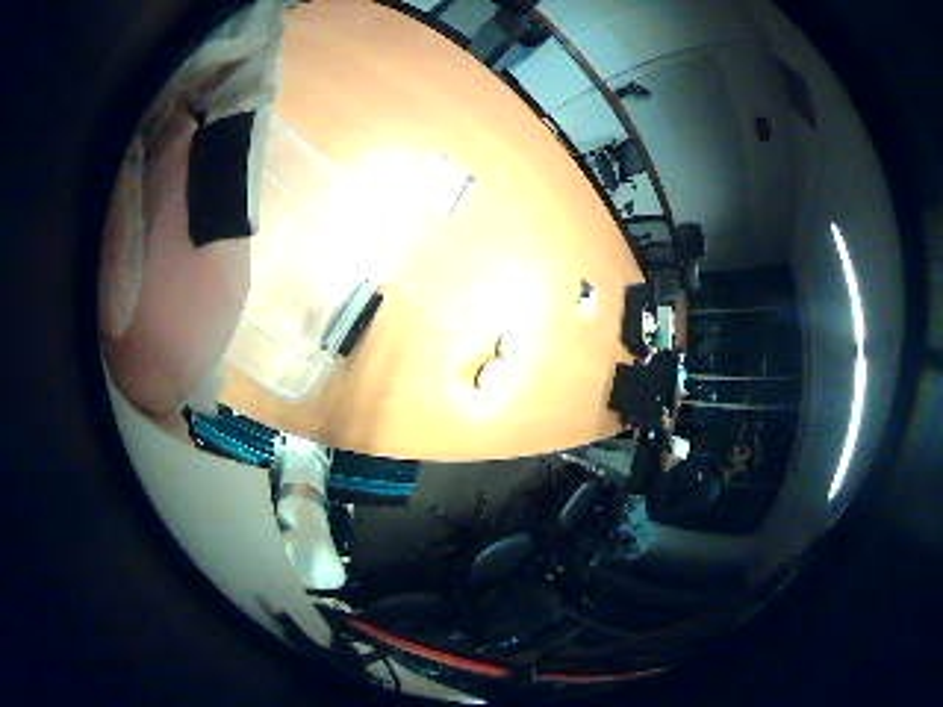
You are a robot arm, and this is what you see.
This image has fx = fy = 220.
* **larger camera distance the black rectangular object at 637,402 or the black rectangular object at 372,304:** The black rectangular object at 637,402.
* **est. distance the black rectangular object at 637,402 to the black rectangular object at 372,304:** 127.5 centimetres.
